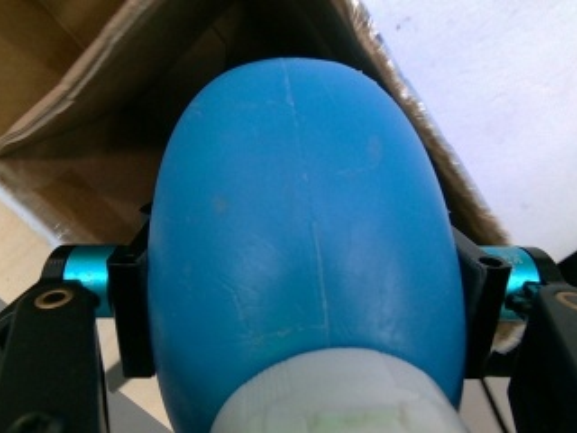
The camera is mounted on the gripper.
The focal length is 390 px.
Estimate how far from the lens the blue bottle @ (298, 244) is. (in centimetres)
Roughly 6.7 centimetres
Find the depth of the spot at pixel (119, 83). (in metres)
Roughly 0.147 metres
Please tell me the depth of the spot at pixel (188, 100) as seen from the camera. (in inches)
Roughly 9.9 inches
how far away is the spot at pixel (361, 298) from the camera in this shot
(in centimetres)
Roughly 6.5 centimetres
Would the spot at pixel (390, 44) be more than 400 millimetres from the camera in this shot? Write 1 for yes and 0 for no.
0
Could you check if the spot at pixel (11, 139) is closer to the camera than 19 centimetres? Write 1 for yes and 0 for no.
1
